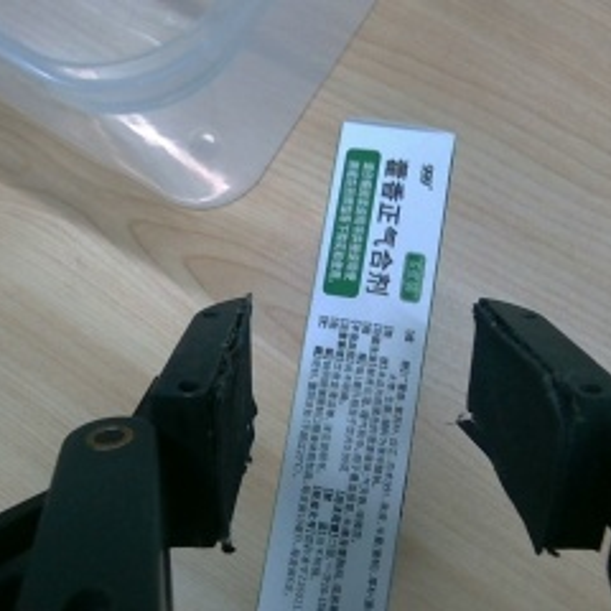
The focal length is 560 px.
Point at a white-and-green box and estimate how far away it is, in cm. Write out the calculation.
Pixel: (365, 370)
Endpoints: (300, 363), (418, 381)
Span in pixels = sqrt((418 - 300)**2 + (381 - 363)**2) = 119 px
True span ~ 2.6 cm
Depth = focal length * true span / span in pixels = 560 * 2.6 / 119 = 12.2 cm
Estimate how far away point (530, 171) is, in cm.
22.8
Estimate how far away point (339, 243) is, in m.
0.13
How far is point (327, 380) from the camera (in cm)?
12.1
